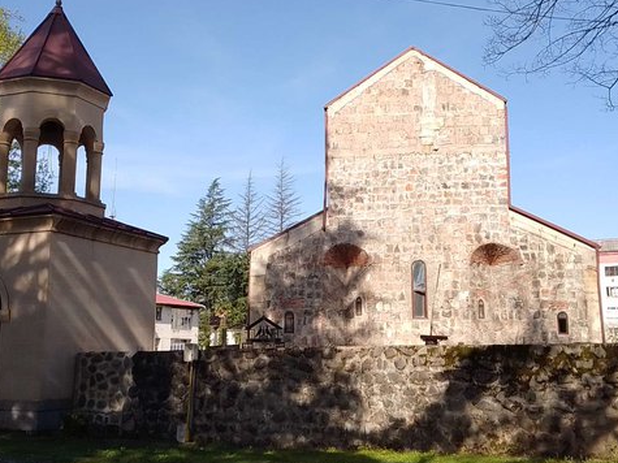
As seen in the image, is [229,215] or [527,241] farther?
[229,215]

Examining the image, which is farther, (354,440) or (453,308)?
(453,308)

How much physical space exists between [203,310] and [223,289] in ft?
11.7

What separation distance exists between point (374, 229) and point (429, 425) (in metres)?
12.0

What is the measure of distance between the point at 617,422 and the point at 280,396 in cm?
496

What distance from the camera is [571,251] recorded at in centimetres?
1992

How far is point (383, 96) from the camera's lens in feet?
73.5

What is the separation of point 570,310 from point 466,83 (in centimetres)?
777

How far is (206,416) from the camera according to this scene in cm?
1143

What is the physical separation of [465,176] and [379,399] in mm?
12346

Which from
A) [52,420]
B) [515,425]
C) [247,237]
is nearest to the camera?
[515,425]

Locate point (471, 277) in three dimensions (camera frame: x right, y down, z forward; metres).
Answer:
(4.97, 1.41, 20.77)

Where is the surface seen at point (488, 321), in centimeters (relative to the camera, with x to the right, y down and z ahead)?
(536, 270, 2032)

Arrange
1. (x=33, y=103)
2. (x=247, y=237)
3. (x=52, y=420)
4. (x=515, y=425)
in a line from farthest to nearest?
(x=247, y=237), (x=33, y=103), (x=52, y=420), (x=515, y=425)

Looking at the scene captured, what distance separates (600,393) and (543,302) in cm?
1098

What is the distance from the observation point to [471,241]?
20.9 meters

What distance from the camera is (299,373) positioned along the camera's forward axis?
11.0 meters

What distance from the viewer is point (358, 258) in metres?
21.8

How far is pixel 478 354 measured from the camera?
32.9 ft

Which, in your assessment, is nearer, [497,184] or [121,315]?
[121,315]

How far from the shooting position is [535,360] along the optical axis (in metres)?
9.70

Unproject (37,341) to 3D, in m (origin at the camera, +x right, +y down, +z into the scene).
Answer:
(-4.93, 1.99, 12.41)

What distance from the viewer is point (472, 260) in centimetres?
2089
